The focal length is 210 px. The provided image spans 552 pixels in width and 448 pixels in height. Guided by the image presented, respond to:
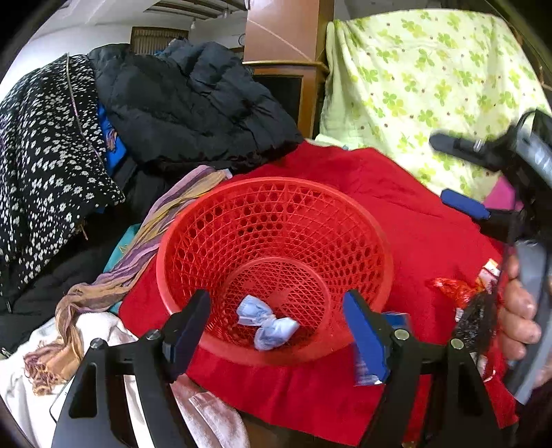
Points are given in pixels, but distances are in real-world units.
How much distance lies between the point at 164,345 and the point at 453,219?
801 mm

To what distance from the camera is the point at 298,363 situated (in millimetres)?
124

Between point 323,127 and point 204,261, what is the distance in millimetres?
1014

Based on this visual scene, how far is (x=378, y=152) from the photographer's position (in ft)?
2.20

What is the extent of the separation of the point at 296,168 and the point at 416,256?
1.342 feet

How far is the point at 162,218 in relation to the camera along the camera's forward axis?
0.31m

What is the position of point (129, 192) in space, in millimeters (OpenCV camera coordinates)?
(-267, -82, 314)

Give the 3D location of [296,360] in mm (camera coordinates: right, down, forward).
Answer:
(14, 83, 125)

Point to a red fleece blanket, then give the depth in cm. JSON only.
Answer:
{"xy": [414, 214], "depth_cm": 52.5}

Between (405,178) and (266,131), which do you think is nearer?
(266,131)

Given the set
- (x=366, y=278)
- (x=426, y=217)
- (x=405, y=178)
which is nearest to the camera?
(x=366, y=278)

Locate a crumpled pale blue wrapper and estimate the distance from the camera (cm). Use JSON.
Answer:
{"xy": [266, 324], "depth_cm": 25.0}

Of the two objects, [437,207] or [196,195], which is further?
[437,207]

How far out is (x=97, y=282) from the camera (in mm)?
250

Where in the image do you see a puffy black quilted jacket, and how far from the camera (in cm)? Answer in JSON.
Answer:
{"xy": [193, 103], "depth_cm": 46.9}

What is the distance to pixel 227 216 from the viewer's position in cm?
28.9

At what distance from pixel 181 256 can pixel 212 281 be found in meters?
0.08

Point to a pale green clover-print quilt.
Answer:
[431,76]

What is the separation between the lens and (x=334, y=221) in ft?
0.88

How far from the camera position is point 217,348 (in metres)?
0.13

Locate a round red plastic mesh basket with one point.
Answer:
(276,221)

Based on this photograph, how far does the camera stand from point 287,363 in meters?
0.12
